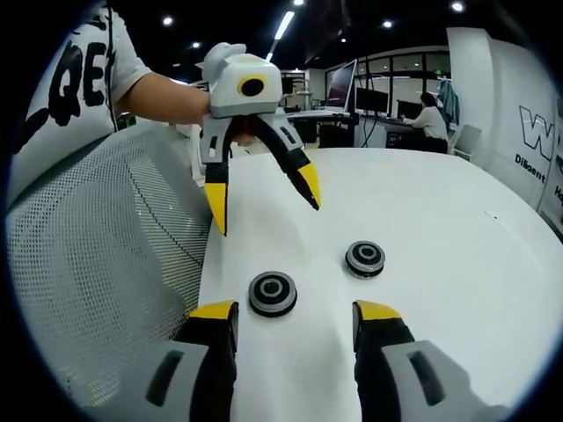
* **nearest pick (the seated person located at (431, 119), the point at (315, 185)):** point at (315, 185)
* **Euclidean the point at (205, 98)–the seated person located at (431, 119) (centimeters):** 213
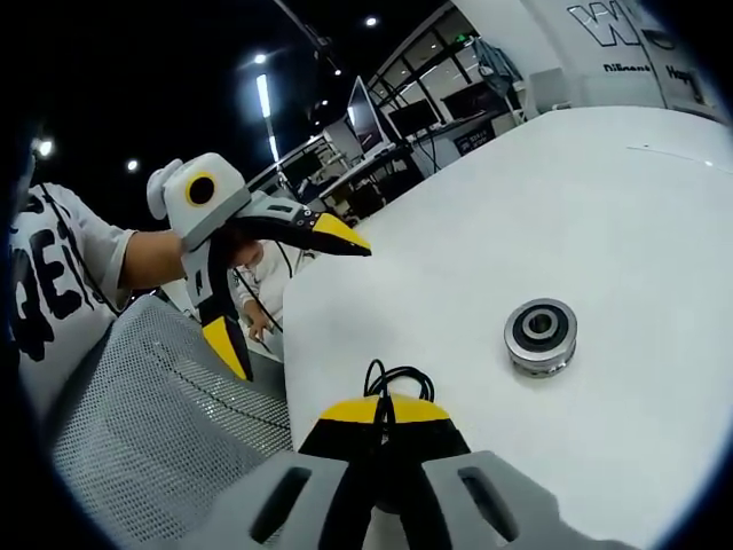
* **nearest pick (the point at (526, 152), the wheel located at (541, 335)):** wheel located at (541, 335)
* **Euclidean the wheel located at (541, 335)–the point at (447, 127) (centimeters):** 220
